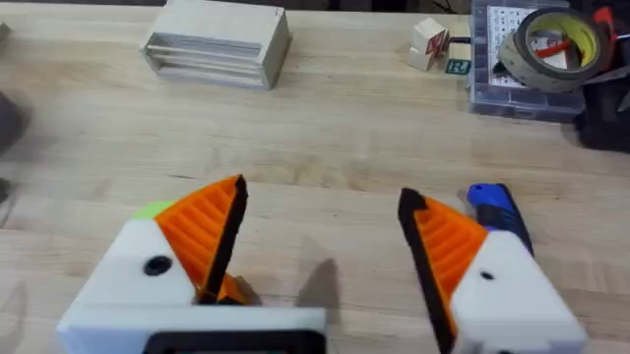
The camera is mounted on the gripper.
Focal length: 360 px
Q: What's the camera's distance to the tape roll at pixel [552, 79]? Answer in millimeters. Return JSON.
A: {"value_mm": 417}
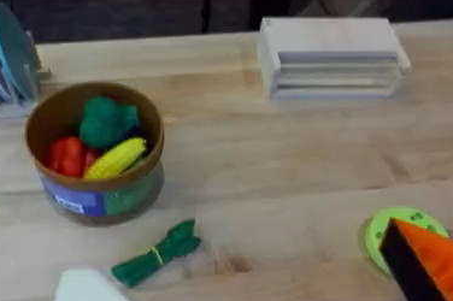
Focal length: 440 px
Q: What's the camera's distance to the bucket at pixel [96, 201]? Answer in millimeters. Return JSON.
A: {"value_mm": 440}
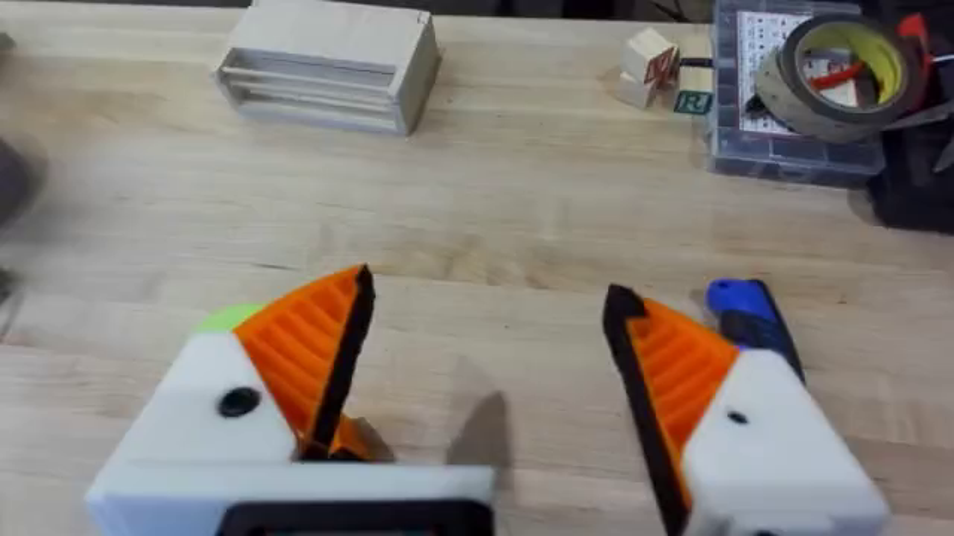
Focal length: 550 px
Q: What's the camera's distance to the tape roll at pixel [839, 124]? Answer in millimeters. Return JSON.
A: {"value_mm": 418}
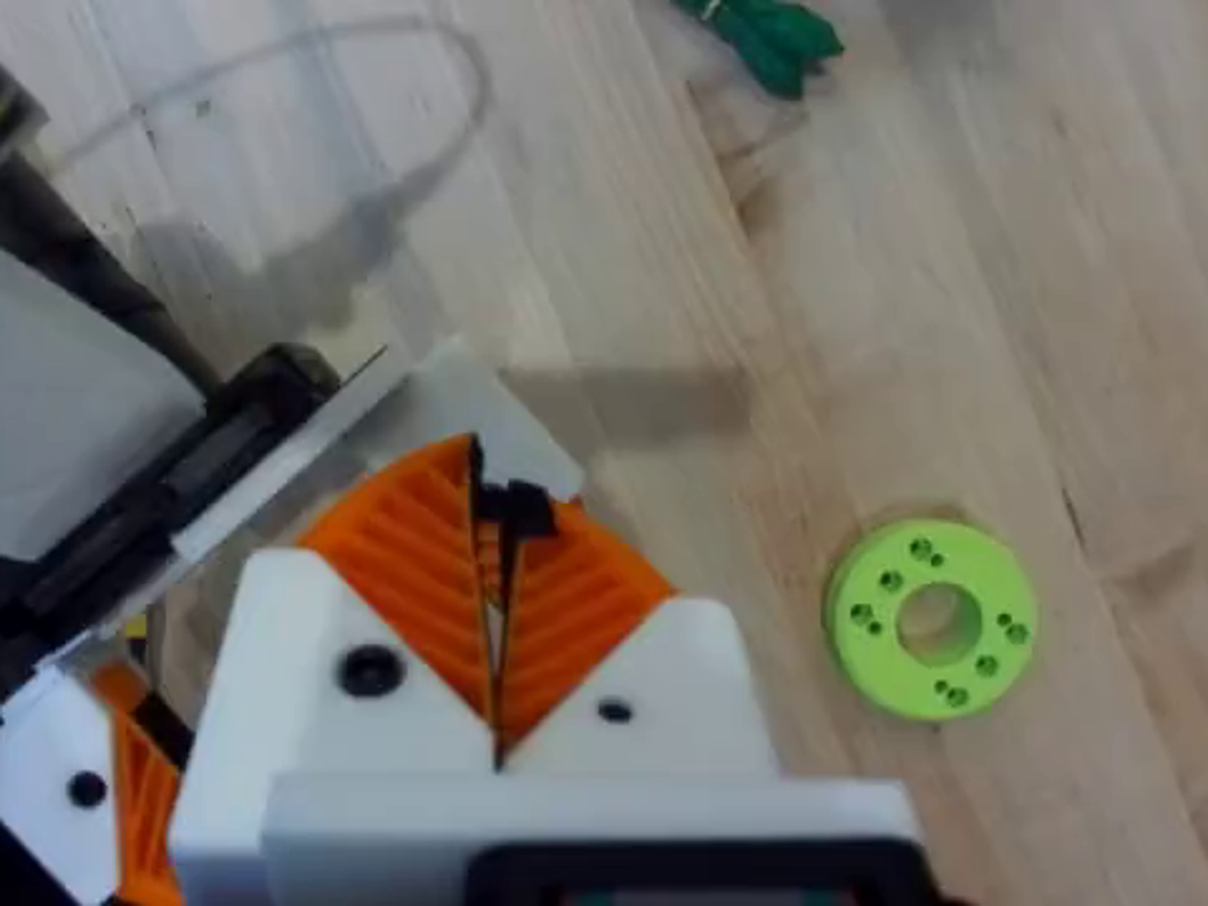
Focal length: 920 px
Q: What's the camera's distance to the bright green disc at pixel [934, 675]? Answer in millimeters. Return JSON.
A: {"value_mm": 402}
